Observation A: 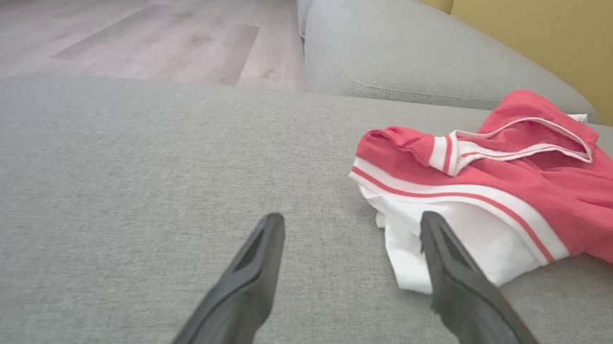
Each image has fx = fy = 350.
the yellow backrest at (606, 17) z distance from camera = 0.683 metres
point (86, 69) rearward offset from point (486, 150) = 1.151 metres
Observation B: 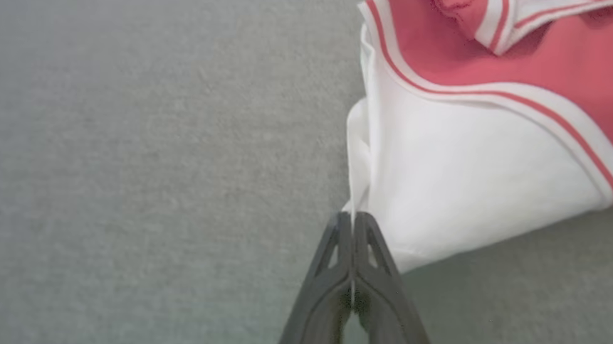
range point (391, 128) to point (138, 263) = 0.113 metres
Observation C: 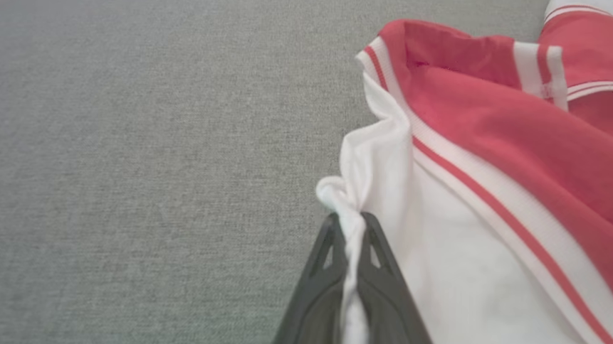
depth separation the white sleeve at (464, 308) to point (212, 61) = 0.118 metres
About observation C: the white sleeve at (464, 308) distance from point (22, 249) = 0.170 metres
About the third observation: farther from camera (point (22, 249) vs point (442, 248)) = point (22, 249)
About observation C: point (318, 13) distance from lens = 0.265 metres
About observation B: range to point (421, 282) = 0.120 metres
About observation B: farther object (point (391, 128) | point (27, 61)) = point (27, 61)
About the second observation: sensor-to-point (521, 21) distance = 0.171 metres
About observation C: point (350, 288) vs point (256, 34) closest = point (350, 288)
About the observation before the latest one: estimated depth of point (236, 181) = 0.151 metres
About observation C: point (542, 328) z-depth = 0.099 metres
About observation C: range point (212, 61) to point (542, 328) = 0.216 metres
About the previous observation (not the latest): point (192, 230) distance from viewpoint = 0.140 metres
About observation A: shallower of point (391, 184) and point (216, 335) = point (216, 335)
